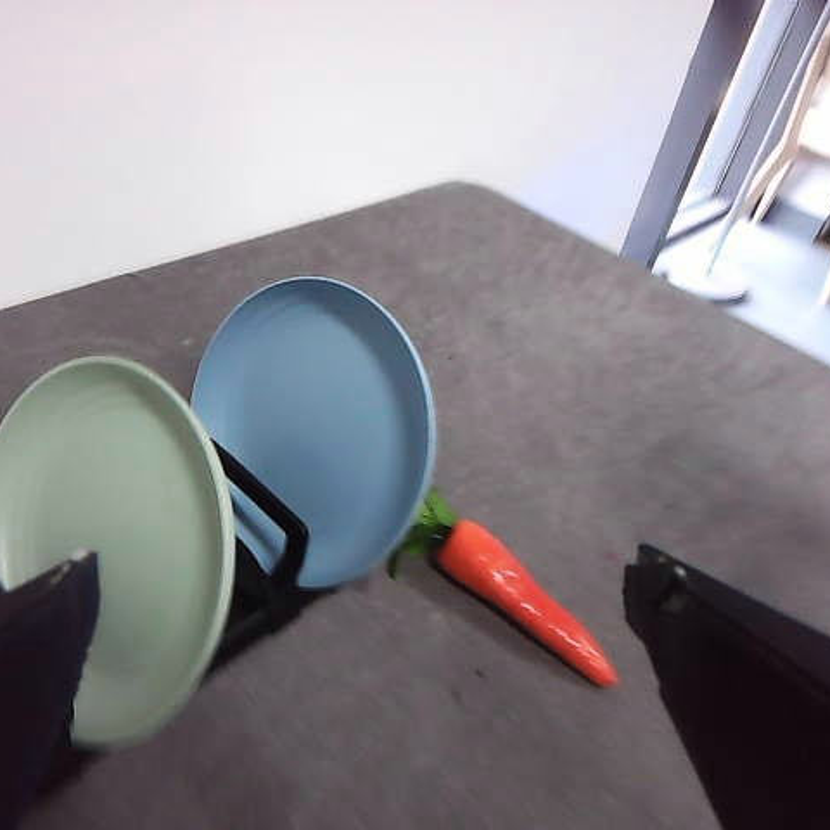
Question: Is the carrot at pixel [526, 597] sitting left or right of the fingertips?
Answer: Right.

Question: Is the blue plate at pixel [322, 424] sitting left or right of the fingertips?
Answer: Left.

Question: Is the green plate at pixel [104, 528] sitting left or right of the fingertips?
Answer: Left.

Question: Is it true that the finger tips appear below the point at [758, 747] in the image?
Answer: No.

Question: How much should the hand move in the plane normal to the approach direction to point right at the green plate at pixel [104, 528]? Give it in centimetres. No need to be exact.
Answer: 15 cm left / 15 cm down.

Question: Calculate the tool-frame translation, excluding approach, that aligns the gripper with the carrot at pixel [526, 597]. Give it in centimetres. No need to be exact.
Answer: 11 cm right / 23 cm down.

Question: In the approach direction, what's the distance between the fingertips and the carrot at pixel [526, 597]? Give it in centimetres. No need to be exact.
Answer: 35 cm.

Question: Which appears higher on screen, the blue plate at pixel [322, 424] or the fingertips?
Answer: The blue plate at pixel [322, 424].

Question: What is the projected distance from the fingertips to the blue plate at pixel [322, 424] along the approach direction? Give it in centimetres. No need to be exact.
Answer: 38 cm.

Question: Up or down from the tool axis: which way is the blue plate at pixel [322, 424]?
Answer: Down.

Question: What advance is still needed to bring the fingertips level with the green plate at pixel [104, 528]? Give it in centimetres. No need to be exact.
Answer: 29 cm.

